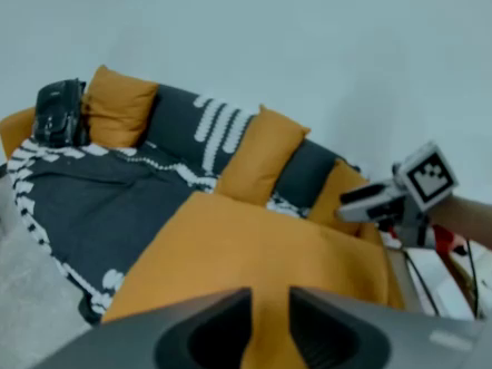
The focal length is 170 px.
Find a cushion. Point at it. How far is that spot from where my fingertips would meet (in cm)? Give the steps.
Where the fingertips would meet: at (279, 282), depth ≈ 11.0 cm
Cushion: at (273, 136), depth ≈ 49.3 cm
Ahead = object depth - fingertip depth = 49.3 - 11.0 = 38.3 cm
Right of the fingertips ≈ 0.8 cm
Down from the fingertips ≈ -26.7 cm
Straight-line distance = sqrt(ahead^2 + right^2 + down^2) = sqrt(38.3^2 + 0.8^2 + (-26.7)^2) = 46.7 cm
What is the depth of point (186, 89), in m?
0.61
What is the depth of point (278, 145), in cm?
50.0
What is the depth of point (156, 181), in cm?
51.9
